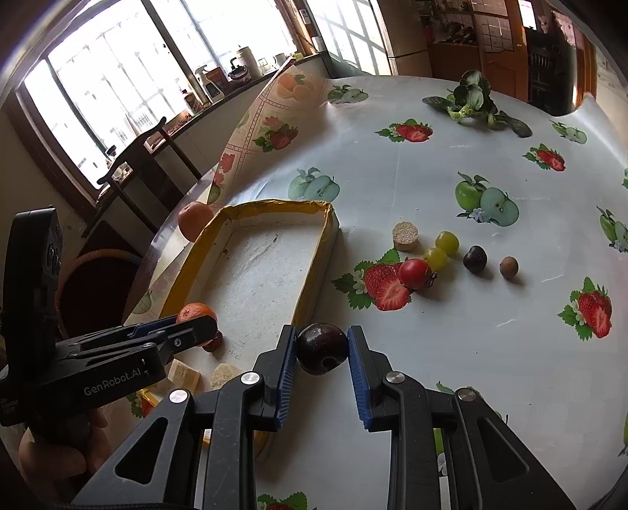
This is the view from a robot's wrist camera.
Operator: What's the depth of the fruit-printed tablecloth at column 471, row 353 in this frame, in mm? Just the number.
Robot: 173
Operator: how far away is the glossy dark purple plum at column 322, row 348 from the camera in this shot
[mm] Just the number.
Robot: 109
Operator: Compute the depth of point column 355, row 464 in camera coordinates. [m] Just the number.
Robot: 0.150
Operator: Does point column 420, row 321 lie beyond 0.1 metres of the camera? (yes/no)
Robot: yes
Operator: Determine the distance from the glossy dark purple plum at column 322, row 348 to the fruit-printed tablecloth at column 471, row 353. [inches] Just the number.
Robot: 5.9
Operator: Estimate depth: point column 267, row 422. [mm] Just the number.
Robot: 64
